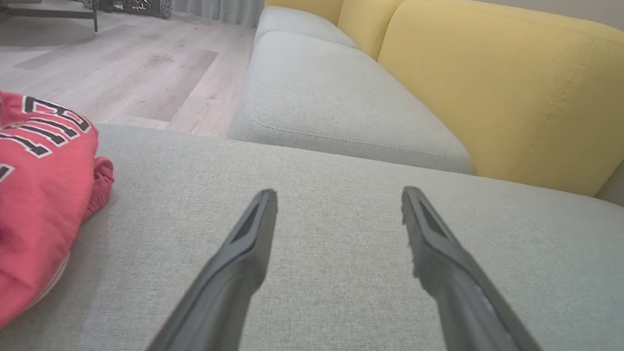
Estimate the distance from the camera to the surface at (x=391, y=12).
154.1 cm
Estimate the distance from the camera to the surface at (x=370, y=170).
46.0 cm
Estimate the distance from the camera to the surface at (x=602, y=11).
78.5 cm
